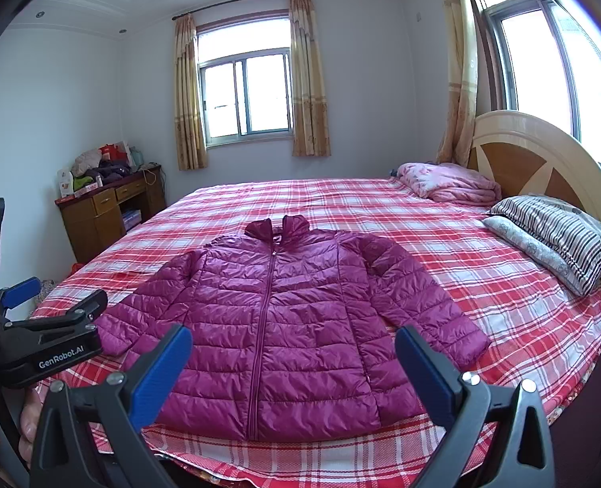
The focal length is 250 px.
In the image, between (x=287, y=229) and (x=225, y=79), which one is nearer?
(x=287, y=229)

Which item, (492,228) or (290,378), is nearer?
(290,378)

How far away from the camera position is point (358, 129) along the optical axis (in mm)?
2229

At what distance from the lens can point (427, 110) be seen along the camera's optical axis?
1926 millimetres

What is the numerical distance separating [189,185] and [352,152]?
1.84 metres

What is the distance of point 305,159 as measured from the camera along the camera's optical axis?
7.908ft

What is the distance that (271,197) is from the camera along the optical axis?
1229mm

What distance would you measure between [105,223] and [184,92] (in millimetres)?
1567

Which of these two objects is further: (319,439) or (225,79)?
(225,79)

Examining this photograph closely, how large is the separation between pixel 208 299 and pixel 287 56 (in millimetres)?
2612

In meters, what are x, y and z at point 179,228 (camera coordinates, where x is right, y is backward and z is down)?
(-0.494, -0.913, -0.070)

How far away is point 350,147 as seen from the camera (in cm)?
231.5

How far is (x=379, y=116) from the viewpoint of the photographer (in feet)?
7.07

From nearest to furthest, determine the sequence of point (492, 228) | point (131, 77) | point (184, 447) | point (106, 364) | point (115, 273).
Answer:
1. point (184, 447)
2. point (106, 364)
3. point (115, 273)
4. point (492, 228)
5. point (131, 77)

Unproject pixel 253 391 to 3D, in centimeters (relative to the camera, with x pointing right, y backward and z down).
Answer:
(-6.1, -27.7, 19.4)

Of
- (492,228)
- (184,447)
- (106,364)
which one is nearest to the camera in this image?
(184,447)

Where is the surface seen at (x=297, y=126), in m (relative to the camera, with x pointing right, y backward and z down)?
(-0.017, -2.193, -1.145)

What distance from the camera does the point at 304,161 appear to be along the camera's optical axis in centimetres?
241.8

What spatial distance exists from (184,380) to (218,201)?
110.0cm

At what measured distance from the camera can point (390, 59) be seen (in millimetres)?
1879

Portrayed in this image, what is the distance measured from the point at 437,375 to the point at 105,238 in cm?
228.4

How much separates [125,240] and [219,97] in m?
2.14

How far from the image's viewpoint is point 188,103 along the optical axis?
2083 millimetres
